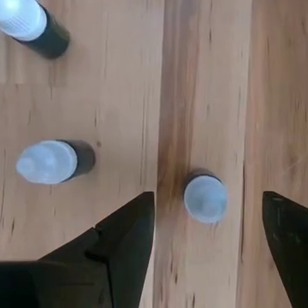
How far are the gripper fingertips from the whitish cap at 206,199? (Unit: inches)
0.1 inches
